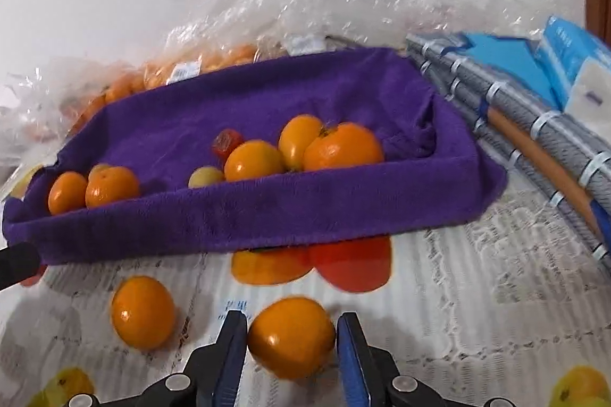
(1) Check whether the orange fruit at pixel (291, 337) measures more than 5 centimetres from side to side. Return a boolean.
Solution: False
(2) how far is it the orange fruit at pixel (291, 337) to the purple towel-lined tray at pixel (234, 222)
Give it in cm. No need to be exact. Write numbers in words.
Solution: Seven centimetres.
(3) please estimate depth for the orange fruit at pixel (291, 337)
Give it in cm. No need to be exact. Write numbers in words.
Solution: Eleven centimetres.
